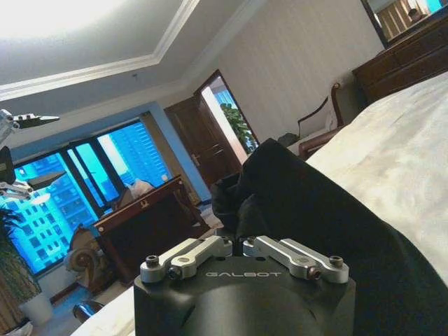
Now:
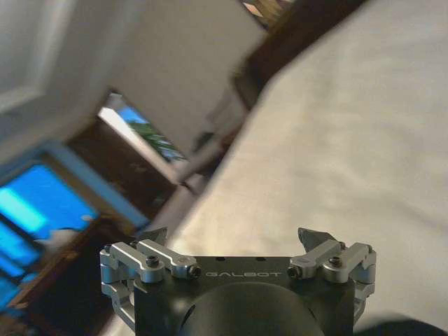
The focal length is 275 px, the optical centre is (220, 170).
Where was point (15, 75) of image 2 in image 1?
[145, 44]
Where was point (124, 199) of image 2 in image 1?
[198, 173]
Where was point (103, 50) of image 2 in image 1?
[220, 35]
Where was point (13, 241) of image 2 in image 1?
[103, 178]
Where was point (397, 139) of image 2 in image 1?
[440, 186]
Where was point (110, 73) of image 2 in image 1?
[220, 57]
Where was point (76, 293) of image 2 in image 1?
[138, 236]
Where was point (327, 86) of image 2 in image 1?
[414, 125]
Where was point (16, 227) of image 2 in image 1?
[109, 168]
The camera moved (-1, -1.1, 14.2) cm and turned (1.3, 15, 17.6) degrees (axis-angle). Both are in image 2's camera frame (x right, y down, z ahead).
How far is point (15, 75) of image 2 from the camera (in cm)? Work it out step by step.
In image 1: (145, 44)
Lens distortion: small
Without the rotation = (145, 44) rotated by (-1.3, -15, -17.6) degrees = (22, 79)
Parallax in x = 22 - 15 = 7 px, too small to triangulate
Estimated depth ≈ 305.2 cm
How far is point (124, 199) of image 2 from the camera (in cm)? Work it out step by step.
In image 1: (198, 173)
Lens distortion: small
Without the rotation = (198, 173) rotated by (-1.3, -15, -17.6) degrees = (126, 198)
Parallax in x = 126 - 124 = 2 px, too small to triangulate
Estimated depth ≈ 469.4 cm
